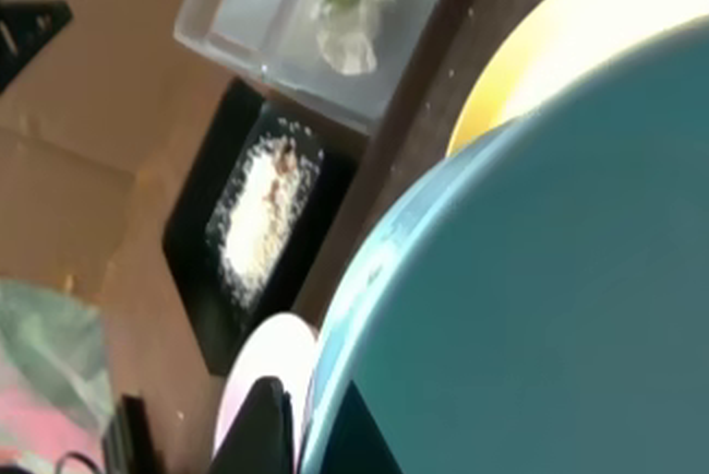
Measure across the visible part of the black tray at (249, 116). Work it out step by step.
Physical size ≈ 20.5 cm
Opposite edges: (194, 336), (298, 114)
Size in pixels = √((298 - 194)² + (336 - 114)²) = 245 px
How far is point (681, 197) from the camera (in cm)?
12.0
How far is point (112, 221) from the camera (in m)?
1.056
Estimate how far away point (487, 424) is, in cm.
12.7
